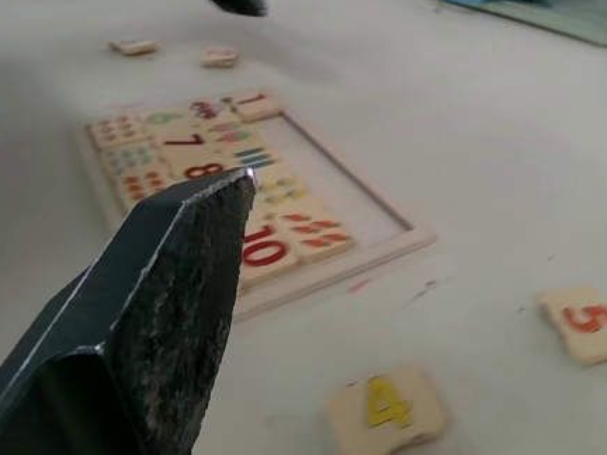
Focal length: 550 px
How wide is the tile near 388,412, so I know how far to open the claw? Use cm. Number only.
2.4

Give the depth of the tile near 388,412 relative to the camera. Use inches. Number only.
7.0

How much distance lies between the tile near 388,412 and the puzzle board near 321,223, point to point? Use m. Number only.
0.104

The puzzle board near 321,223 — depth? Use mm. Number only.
265

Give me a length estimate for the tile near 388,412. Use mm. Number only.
37

